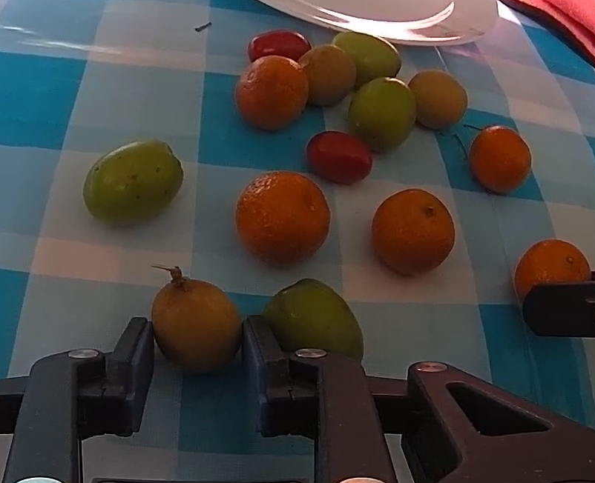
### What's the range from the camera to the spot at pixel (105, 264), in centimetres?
19 cm

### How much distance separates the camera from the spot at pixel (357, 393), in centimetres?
9 cm

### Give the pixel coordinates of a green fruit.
(313, 319)

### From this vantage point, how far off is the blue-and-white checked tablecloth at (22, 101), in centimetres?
22 cm

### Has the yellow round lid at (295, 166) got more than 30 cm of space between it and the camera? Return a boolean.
not in the image

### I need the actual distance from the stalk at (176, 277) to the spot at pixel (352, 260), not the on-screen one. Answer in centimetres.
8 cm

